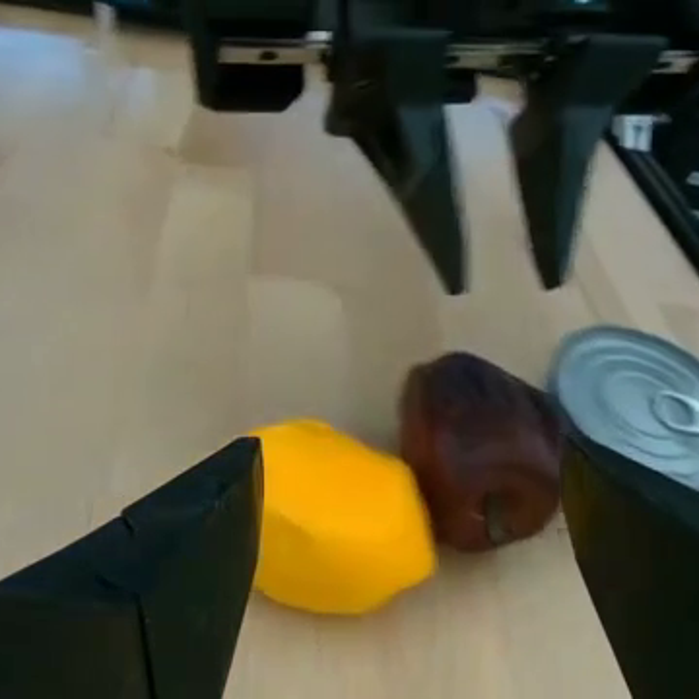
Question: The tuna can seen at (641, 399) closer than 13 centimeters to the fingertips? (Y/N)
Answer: N.

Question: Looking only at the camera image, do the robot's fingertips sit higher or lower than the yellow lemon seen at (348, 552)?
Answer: Higher.

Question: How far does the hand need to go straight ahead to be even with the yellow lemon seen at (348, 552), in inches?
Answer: 3.0

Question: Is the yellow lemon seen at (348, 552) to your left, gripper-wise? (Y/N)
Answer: Y.

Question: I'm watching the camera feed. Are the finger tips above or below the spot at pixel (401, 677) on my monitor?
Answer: Above.

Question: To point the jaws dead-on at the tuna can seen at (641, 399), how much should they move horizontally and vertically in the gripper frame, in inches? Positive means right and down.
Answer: [4.8, 2.3]

